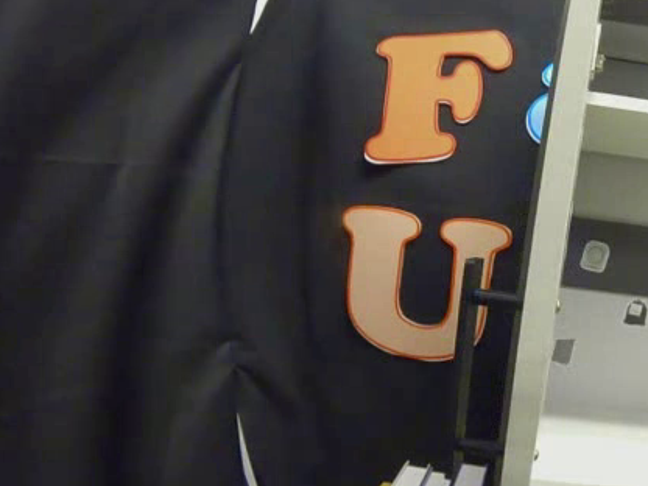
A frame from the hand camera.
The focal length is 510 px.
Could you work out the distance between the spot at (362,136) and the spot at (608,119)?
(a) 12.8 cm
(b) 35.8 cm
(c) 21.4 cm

(b)

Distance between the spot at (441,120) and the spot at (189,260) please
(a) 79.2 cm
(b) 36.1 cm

(b)

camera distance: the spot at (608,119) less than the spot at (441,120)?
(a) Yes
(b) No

(a)

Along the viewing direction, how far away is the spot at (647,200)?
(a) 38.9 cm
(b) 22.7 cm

(a)

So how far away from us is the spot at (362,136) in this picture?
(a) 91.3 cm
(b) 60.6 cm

(b)

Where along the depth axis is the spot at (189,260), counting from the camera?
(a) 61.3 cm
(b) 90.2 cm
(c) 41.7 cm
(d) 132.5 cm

(a)

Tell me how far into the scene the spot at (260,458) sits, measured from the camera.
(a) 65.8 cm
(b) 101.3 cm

(a)

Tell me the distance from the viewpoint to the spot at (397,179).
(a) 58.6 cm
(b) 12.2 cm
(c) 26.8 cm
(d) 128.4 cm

(a)

